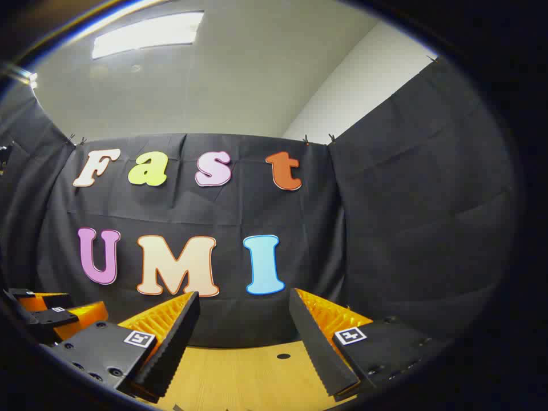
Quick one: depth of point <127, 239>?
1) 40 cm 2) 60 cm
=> 2) 60 cm
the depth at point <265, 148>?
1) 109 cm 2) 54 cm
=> 1) 109 cm
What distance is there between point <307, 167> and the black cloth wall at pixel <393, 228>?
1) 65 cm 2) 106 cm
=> 1) 65 cm
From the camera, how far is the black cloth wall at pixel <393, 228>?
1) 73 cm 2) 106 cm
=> 1) 73 cm
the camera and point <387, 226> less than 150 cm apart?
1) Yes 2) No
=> 1) Yes
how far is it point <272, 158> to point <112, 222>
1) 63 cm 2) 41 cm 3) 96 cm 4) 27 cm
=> 3) 96 cm
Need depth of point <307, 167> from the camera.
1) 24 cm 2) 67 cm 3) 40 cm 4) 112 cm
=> 4) 112 cm
